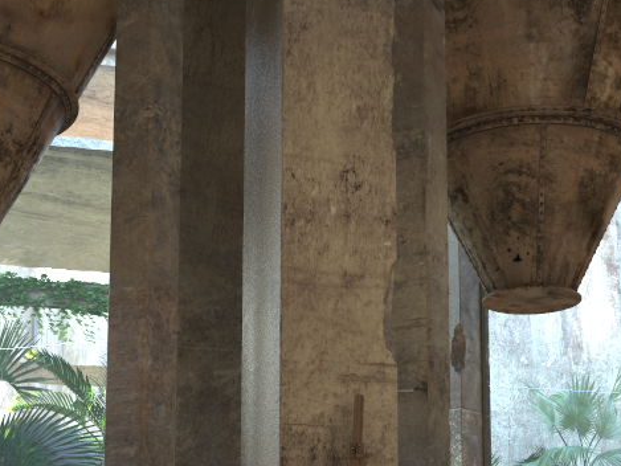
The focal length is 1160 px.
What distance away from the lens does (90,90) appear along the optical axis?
160ft

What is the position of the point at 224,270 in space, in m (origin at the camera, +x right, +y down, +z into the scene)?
(-0.70, 0.32, 9.70)

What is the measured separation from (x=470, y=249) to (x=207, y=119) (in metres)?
2.44

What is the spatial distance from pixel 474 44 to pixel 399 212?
1926mm

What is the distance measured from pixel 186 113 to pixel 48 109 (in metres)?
1.47

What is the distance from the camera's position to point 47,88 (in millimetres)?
8783

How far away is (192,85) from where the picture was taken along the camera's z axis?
10.1m

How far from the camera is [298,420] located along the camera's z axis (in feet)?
19.1

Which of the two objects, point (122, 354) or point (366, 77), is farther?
point (122, 354)

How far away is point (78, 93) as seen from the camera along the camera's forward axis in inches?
367

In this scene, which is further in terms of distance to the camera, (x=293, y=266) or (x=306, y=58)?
(x=306, y=58)

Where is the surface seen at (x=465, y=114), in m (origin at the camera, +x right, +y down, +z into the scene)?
(1.23, -0.91, 9.46)

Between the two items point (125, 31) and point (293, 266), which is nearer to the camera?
point (293, 266)

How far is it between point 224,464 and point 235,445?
174 millimetres

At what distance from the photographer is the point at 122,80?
7898 millimetres

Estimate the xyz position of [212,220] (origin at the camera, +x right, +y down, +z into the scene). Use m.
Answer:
(-0.80, -0.09, 9.81)

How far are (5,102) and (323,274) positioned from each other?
344cm

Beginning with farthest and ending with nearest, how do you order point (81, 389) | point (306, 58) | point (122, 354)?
point (81, 389)
point (122, 354)
point (306, 58)

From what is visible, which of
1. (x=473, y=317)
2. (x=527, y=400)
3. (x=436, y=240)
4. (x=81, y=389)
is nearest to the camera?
(x=436, y=240)

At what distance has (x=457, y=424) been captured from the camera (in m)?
11.8

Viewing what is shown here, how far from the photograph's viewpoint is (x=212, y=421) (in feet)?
30.7

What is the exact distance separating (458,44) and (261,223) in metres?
3.38

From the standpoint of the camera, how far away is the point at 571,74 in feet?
30.3
